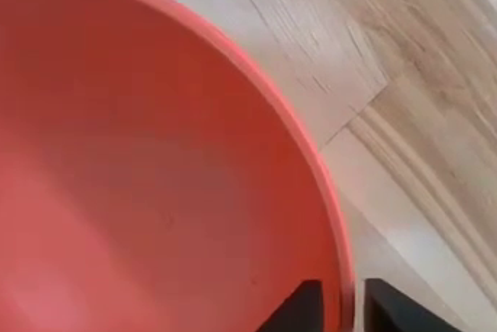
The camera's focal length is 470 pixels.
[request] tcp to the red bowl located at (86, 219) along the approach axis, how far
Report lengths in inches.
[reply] 2.3 in
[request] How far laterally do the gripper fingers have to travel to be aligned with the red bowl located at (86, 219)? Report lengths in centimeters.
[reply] Left: 8.7 cm
